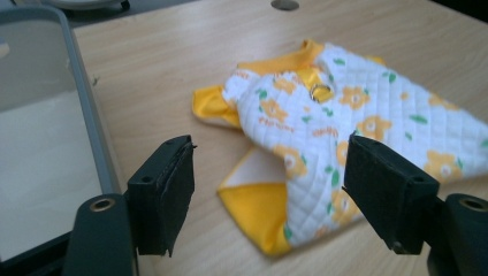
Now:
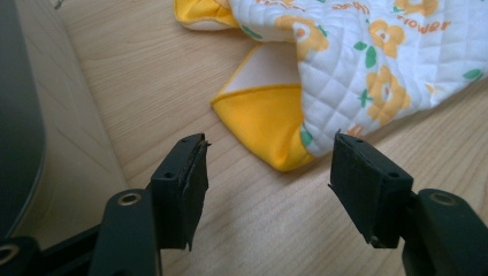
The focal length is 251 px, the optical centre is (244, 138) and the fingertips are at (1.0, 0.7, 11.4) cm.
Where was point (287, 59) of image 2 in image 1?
[276, 164]
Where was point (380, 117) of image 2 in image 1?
[340, 221]
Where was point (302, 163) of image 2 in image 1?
[283, 252]
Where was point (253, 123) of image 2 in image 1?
[249, 212]
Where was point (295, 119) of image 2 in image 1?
[280, 213]
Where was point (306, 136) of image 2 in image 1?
[288, 232]
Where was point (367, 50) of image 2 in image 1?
[333, 172]
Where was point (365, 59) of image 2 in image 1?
[331, 179]
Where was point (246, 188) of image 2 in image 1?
[240, 266]
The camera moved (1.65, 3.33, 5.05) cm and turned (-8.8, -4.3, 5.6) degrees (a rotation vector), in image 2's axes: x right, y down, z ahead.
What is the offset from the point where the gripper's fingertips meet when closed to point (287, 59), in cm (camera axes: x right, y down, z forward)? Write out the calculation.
In image 1: (276, 164)
Lens distortion: small
Corrected for the turn = (276, 164) rotated by (8.8, 4.3, -5.6) degrees = (296, 121)
Shift in y = 121 - 59 = 62 px
Pixels from centre = 121 - 138 = -17 px
Depth = (focal length · move down - pixels from centre · move ahead) / shift = (251 · 3.33 - (-17) · 5.05) / 62 = (835.83 - (-85.85)) / 62 = 921.68 / 62 = 14.9 cm
Right of the camera = (x - centre x) · depth / focal length = (287 - 244) · 14.9 / 251 = 2.6 cm
Down from the camera = (y - centre y) · depth / focal length = (59 - 138) · 14.9 / 251 = -4.7 cm
Offset = (right, down, depth) - fingertips = (2.6, -4.7, 14.9) - (1.0, 0.7, 11.4) = (1.6, -5.4, 3.5) cm
If I closed now, would that point be between the fingertips? no
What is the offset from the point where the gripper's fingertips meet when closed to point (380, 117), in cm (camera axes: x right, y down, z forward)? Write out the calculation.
In image 1: (340, 221)
Lens distortion: small
Corrected for the turn = (340, 221) rotated by (8.8, 4.3, -5.6) degrees = (364, 172)
Shift in y = 172 - 117 = 55 px
Pixels from centre = 172 - 138 = 34 px
Depth = (focal length · move down - pixels from centre · move ahead) / shift = (251 · 3.33 - 34 · 5.05) / 55 = (835.83 - 171.7) / 55 = 664.13 / 55 = 12.1 cm
Right of the camera = (x - centre x) · depth / focal length = (380 - 244) · 12.1 / 251 = 6.6 cm
Down from the camera = (y - centre y) · depth / focal length = (117 - 138) · 12.1 / 251 = -1.0 cm
Offset = (right, down, depth) - fingertips = (6.6, -1.0, 12.1) - (1.0, 0.7, 11.4) = (5.6, -1.7, 0.7) cm
If I closed now, would that point be between the fingertips? no
